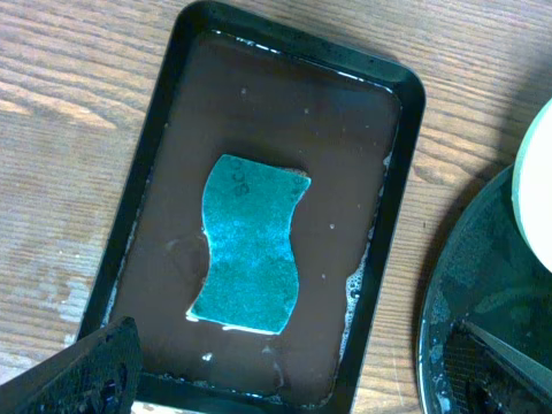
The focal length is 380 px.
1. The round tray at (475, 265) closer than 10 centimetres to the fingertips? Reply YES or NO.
NO
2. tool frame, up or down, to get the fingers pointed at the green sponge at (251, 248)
down
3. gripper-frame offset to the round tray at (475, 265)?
6.0 inches to the right, 4.2 inches down and 7.3 inches forward
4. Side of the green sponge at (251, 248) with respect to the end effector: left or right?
left
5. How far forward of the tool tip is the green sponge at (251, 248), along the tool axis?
~6.6 inches
